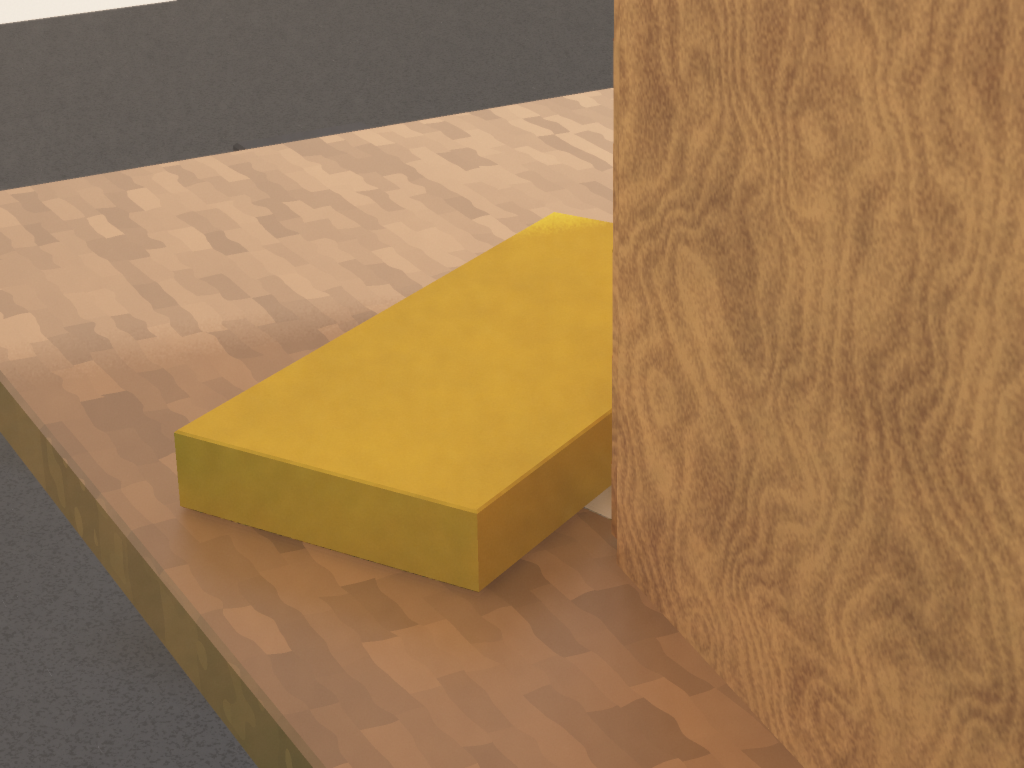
Camera-to-box @ [433, 418] range?
A. 0.352m
B. 0.719m
B
Which of the two, pixel [454, 260] or pixel [520, 410], is further from the camera?
A. pixel [520, 410]
B. pixel [454, 260]
B
Judging from the image, how far is pixel [478, 378] from the box @ [433, 418]?
A. 0.036m
B. 0.021m
A
